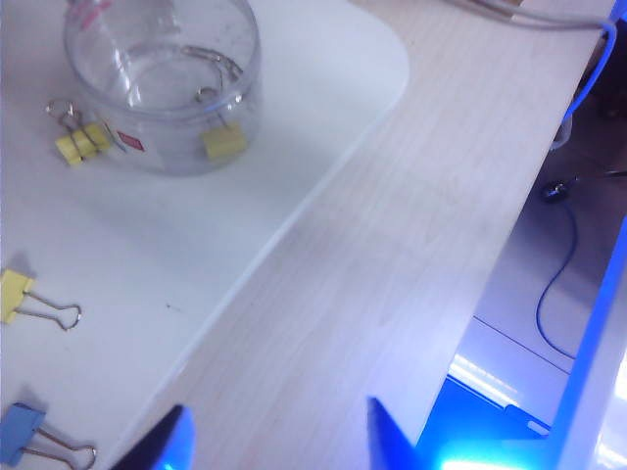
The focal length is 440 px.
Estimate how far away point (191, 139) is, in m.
0.24
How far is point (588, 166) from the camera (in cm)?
130.7
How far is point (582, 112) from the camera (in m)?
1.37
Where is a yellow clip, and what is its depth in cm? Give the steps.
Pixel: (225, 141)
Edges: (205, 147), (244, 135)
Span in pixels = √((244 − 205)² + (147 − 135)²) = 41 px
Physical span ≈ 2.5 cm
Depth = focal length × physical span ÷ span in pixels = 440 × 2.5 ÷ 41 = 26.8 cm
